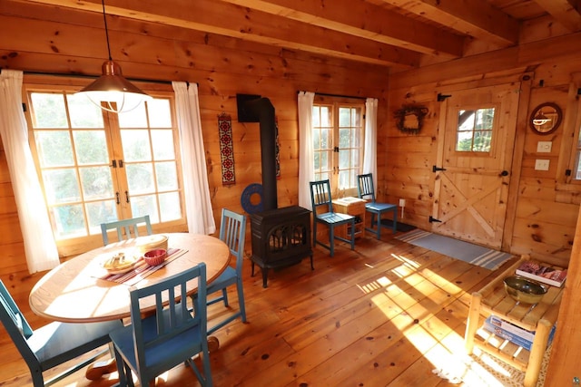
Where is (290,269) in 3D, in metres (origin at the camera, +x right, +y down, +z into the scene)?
(-0.01, 0.86, 3.15)

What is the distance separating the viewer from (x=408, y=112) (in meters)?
4.20

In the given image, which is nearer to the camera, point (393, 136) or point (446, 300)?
point (446, 300)

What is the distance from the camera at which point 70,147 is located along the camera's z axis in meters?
2.39

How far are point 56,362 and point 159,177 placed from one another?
174 centimetres

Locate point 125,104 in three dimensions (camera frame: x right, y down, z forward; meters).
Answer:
(-1.52, -0.82, 2.57)

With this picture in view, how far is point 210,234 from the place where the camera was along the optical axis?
3.06 m

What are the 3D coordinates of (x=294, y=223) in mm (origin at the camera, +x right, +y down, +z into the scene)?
(43, 315, 2928)

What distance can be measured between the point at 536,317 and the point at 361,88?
11.1ft

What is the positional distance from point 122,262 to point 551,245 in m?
4.14

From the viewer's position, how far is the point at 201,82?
2.87 metres

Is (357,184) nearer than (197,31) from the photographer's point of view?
No

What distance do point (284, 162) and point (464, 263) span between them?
2441mm

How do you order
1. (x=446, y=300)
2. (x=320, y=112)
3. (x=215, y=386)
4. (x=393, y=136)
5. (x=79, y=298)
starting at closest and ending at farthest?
(x=79, y=298)
(x=215, y=386)
(x=446, y=300)
(x=320, y=112)
(x=393, y=136)

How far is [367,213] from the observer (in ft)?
15.2

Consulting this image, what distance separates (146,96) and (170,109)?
4.10 ft

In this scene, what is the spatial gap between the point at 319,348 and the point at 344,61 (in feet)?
11.5

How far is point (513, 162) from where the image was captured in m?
3.26

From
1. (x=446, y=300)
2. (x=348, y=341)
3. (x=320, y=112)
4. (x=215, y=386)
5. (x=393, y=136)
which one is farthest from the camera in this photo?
(x=393, y=136)

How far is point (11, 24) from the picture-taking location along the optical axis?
2.07 meters

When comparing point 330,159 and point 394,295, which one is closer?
point 394,295

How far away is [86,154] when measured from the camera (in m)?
2.46

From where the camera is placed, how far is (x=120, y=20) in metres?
2.42
